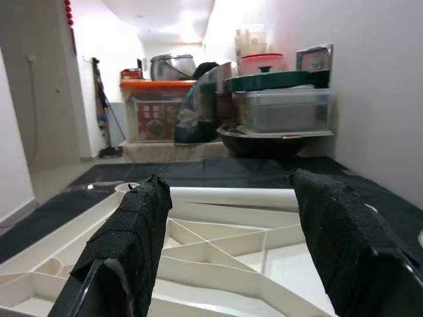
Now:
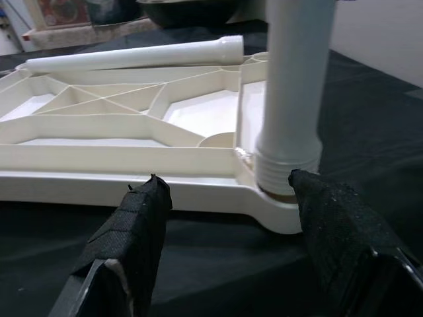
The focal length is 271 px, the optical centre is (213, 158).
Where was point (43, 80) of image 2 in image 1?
hidden
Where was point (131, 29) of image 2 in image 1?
[206, 149]
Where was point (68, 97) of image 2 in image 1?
hidden
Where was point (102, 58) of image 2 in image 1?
[190, 192]
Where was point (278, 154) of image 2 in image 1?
out of view
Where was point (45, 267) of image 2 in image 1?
out of view
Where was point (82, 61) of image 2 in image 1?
[173, 191]
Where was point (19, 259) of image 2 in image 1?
out of view
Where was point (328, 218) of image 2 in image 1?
on the gripper
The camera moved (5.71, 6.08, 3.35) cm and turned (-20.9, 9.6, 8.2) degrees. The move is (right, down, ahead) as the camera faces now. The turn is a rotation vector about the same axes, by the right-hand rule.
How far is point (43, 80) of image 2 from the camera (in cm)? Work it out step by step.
Match in image 1: hidden, so can't triangulate
Depth ≈ 46.2 cm
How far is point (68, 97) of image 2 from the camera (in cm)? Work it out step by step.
Match in image 1: hidden, so can't triangulate
Depth ≈ 40.9 cm
